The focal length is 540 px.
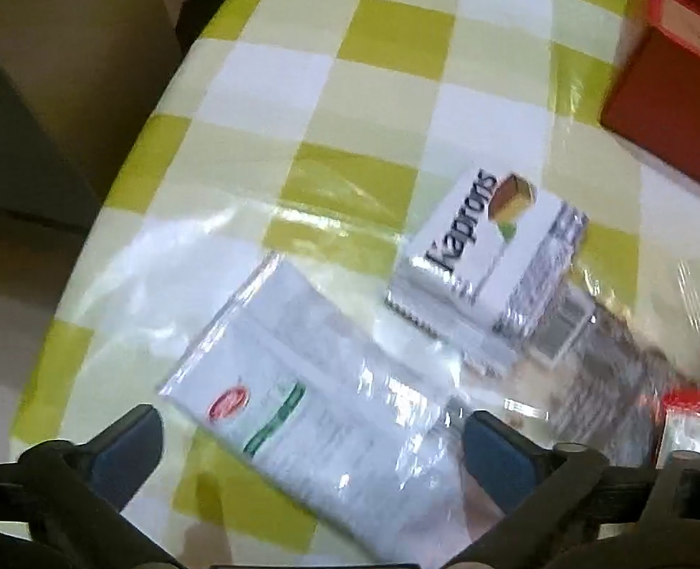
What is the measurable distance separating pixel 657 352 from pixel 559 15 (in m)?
0.196

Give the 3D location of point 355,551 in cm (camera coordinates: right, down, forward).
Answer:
(0.3, 9.3, 17.1)

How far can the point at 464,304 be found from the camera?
183mm

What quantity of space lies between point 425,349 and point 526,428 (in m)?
0.048

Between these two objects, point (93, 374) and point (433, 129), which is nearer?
point (93, 374)

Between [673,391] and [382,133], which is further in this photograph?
[382,133]

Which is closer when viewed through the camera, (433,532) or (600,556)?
(600,556)

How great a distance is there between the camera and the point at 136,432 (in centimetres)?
11.7

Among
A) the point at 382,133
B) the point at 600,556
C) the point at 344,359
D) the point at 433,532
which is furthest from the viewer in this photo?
the point at 382,133

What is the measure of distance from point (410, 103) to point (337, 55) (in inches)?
1.81

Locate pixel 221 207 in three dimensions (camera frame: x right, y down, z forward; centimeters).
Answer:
(-5.3, -3.2, 21.6)

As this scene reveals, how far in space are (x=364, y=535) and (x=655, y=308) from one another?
0.151m

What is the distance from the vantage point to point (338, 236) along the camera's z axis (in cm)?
21.2

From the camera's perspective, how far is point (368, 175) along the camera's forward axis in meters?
0.223

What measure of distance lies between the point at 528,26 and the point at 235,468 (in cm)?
26.3

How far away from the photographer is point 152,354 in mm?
194

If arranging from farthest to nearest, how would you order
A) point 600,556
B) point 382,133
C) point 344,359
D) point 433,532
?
point 382,133 > point 344,359 > point 433,532 > point 600,556

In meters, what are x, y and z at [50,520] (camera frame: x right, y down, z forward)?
(-0.048, 0.038, 0.071)

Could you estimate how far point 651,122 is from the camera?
215mm

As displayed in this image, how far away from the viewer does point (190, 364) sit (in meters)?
0.192

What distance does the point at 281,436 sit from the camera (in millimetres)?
182

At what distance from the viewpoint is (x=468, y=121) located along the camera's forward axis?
0.767 feet
